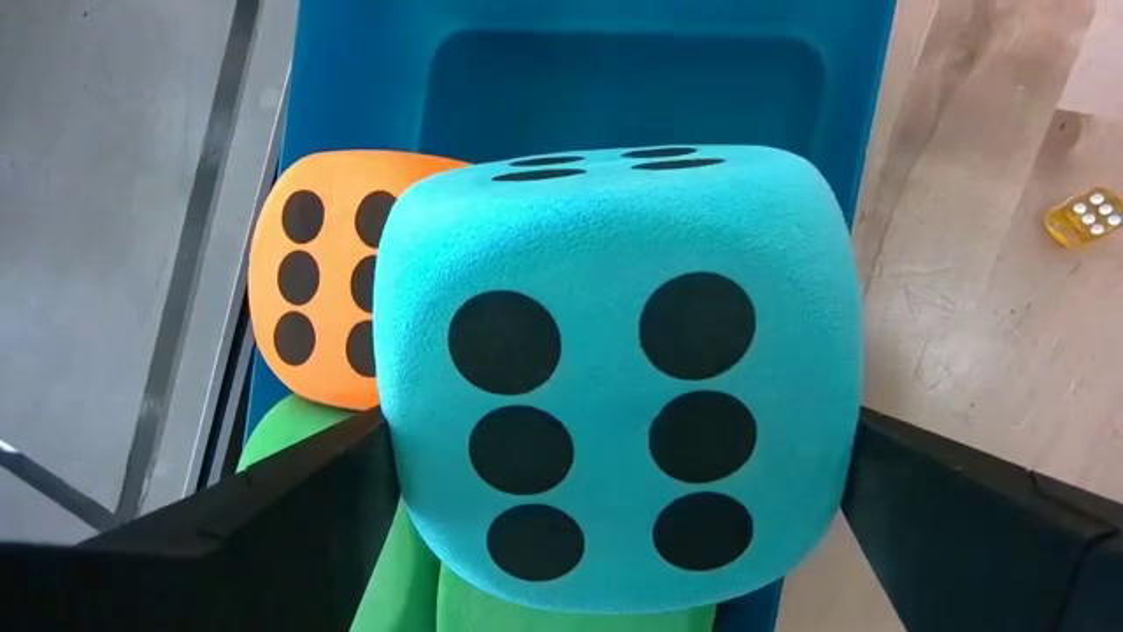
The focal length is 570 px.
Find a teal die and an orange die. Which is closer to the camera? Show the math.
Teal die: pixel (414, 438), depth ≈ 9.3 cm
Orange die: pixel (314, 272), depth ≈ 17.3 cm
Depths: 9.3 < 17.3
Answer: teal die
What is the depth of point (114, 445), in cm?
151.0
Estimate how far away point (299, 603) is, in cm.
7.1
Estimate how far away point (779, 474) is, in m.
0.09
